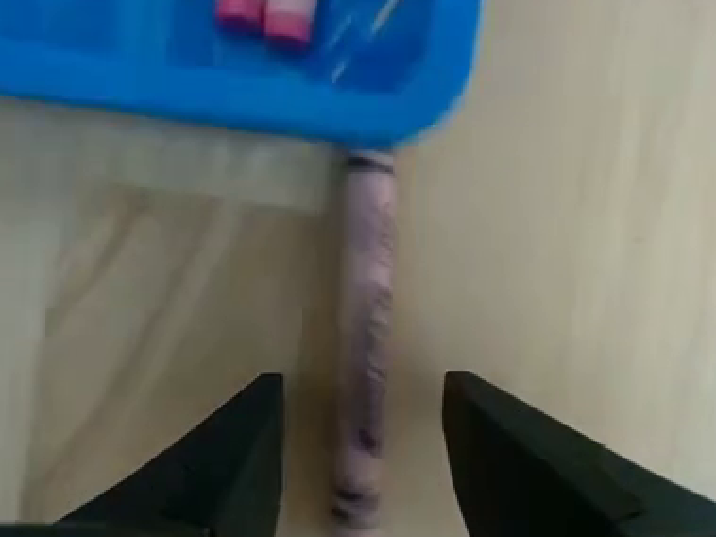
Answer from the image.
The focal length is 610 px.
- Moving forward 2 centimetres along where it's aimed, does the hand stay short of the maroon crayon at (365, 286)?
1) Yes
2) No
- 2)
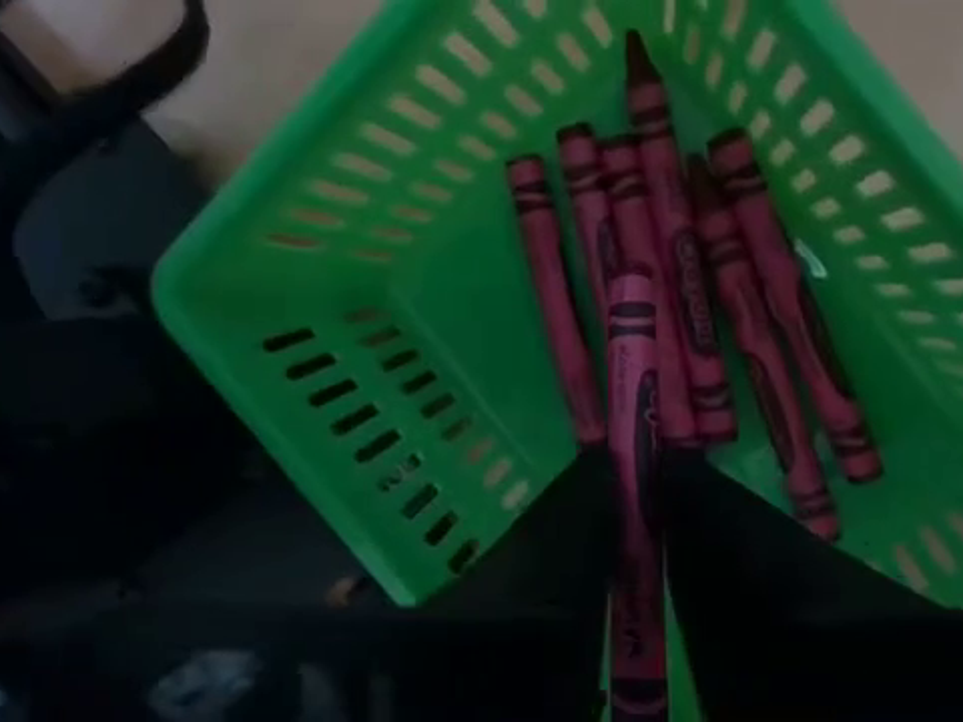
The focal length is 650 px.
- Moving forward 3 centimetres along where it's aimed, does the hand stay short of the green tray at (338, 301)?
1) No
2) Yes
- 2)
